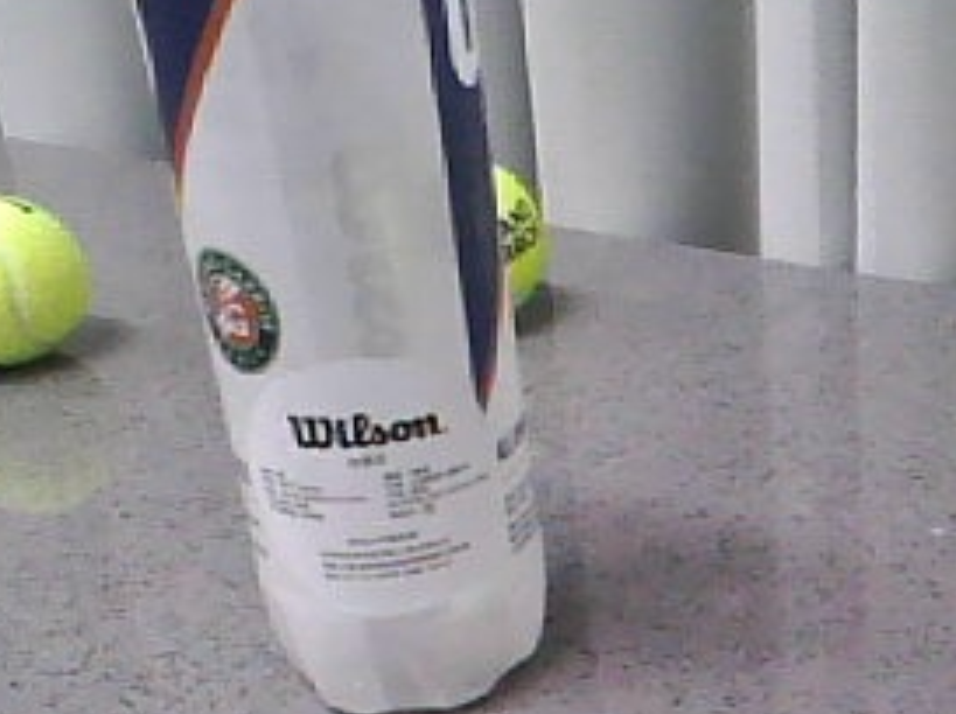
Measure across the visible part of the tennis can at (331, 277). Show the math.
Actual span ≈ 7.0 cm
Endpoints: (197, 297), (502, 253)
Apparent span = sqrt((502 - 197)^2 + (297 - 253)^2) = 308 px
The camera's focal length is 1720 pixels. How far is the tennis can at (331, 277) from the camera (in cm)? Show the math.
Depth = focal length * actual span / apparent span = 1720 * 7.0 / 308 = 39.1 cm
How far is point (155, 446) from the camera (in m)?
0.620
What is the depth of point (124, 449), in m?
0.621
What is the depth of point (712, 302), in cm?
72.5
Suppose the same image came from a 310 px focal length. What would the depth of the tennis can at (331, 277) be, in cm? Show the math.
Depth = focal length * actual span / apparent span = 310 * 7.0 / 308 = 7.0 cm
